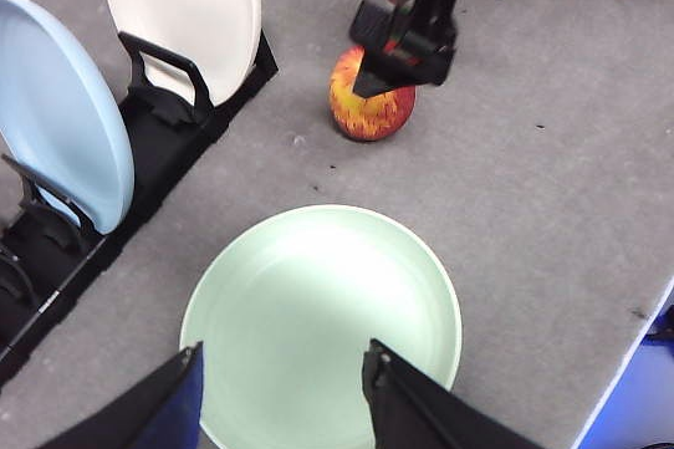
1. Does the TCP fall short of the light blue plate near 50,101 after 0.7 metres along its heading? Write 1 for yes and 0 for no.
0
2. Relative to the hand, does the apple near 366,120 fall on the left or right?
right
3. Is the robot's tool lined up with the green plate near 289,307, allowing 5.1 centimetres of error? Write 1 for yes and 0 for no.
0
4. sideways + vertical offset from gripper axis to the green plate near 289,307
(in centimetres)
0.3 to the right, then 12.4 down
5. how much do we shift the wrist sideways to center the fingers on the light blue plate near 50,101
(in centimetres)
20.0 to the left
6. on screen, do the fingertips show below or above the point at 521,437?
above
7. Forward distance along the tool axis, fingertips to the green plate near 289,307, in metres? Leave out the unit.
0.274
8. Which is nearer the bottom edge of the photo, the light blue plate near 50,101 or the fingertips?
the fingertips
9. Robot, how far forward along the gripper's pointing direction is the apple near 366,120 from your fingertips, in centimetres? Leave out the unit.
34.0
